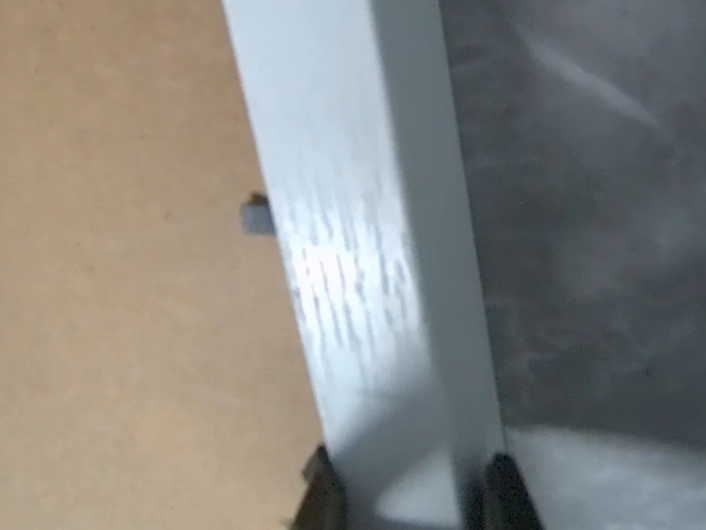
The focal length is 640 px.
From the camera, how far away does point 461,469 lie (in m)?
0.090

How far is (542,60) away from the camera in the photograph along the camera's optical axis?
81 millimetres

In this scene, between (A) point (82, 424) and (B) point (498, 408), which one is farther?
(A) point (82, 424)

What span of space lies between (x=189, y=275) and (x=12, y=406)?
0.056 m

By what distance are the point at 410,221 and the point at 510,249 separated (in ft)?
0.087

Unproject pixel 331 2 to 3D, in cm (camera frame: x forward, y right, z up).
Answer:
(6.7, -0.2, 2.8)

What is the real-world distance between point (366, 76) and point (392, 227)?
17 mm

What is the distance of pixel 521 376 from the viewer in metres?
0.106

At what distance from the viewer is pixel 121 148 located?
0.348 ft

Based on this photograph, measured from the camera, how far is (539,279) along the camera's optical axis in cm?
9.7

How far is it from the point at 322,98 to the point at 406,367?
0.034 m

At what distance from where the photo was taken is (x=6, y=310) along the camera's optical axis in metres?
0.130

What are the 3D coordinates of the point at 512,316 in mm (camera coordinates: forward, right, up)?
(101, 26, -7)

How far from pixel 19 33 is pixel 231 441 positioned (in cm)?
7.6

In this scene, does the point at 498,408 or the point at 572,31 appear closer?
the point at 572,31

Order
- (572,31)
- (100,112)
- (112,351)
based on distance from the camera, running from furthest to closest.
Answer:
1. (112,351)
2. (100,112)
3. (572,31)

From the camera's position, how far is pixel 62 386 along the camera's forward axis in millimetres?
134

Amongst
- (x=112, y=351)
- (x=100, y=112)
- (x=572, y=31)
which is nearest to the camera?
(x=572, y=31)

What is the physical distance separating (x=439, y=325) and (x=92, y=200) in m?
0.065

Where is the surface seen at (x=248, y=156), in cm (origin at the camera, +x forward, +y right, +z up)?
(9.9, -1.6, 1.6)

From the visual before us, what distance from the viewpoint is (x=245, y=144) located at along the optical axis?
0.322 feet

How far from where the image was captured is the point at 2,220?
12.0cm

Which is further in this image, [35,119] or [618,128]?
[35,119]
